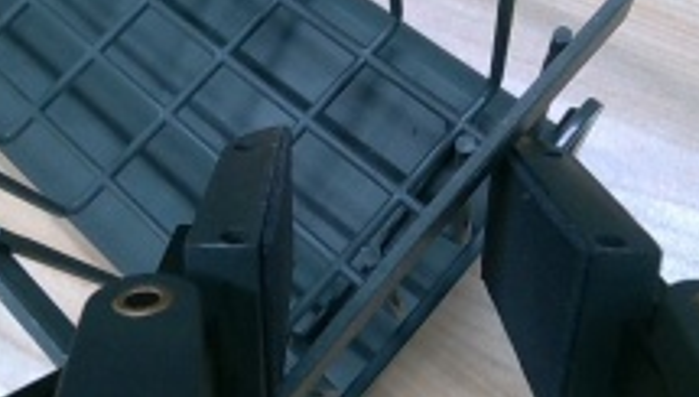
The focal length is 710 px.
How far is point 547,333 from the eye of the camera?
8.4 centimetres

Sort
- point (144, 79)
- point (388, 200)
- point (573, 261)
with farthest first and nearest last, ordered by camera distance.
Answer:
point (144, 79) → point (388, 200) → point (573, 261)

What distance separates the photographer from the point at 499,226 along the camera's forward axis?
9.9 centimetres

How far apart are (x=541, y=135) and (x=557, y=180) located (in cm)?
1.3

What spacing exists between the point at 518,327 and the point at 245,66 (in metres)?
0.12

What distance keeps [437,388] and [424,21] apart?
0.11 meters

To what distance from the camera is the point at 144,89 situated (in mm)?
193

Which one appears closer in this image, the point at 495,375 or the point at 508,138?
the point at 508,138

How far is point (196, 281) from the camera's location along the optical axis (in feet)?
0.24

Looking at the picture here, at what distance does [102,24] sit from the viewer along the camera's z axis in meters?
0.21

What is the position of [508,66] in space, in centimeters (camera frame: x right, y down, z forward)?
(4.6, -3.8, 20.5)

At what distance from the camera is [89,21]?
0.21 metres

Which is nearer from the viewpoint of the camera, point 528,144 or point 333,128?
point 528,144

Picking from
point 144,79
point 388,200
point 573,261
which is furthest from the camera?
point 144,79

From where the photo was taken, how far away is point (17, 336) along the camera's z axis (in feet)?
0.65

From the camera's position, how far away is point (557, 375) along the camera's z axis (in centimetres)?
8.2

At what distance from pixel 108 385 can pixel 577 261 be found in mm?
48

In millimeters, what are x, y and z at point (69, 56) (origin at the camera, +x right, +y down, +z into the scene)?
(-83, -42, 205)

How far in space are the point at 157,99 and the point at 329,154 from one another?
5.0cm

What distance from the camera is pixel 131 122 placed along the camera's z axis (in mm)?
197

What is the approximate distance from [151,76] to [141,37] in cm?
1.3

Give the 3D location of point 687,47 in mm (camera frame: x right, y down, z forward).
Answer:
(96, -43, 201)

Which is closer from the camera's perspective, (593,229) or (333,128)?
(593,229)
